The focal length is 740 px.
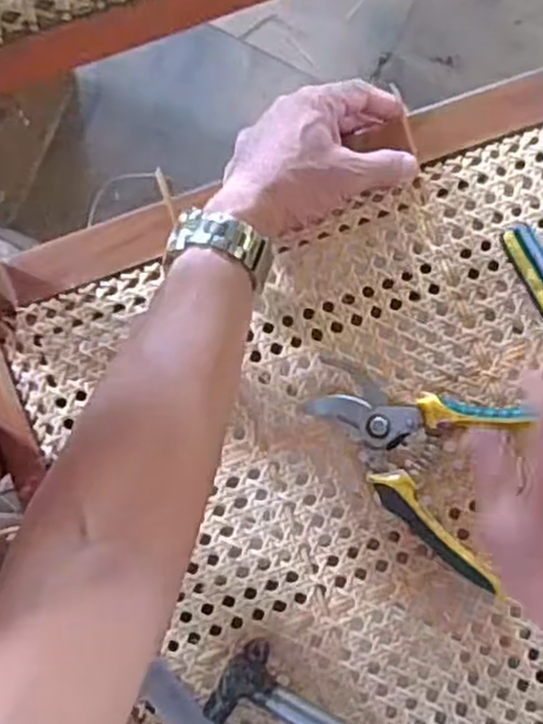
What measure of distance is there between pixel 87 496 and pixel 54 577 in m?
0.046

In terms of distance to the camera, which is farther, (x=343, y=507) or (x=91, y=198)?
(x=91, y=198)

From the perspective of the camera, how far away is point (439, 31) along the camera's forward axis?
1080 millimetres

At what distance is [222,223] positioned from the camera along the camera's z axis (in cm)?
44.8

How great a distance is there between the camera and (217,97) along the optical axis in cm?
108.9

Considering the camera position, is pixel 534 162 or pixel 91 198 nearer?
pixel 534 162

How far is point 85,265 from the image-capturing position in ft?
1.801

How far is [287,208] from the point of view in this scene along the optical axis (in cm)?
47.8

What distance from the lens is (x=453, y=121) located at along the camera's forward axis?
1.784ft

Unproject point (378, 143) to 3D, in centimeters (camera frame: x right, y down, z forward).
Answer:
(7.7, -15.3, 53.8)

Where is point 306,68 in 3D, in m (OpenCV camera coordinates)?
(0.053, -0.406, 1.083)

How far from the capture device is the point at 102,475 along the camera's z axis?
365mm

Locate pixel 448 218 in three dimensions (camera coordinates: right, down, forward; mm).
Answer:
(128, -101, 532)

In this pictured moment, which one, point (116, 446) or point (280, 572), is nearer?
point (116, 446)

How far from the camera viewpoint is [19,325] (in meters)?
0.540

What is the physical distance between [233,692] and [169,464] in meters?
0.189

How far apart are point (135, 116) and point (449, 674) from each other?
868mm

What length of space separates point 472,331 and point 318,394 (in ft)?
0.386

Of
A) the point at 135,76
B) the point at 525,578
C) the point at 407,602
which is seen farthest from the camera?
the point at 135,76

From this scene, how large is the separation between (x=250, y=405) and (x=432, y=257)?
0.167 meters

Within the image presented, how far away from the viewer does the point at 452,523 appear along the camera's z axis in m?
0.492

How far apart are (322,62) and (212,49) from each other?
0.152 m

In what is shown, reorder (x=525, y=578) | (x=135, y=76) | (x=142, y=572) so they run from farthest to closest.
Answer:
(x=135, y=76) → (x=525, y=578) → (x=142, y=572)
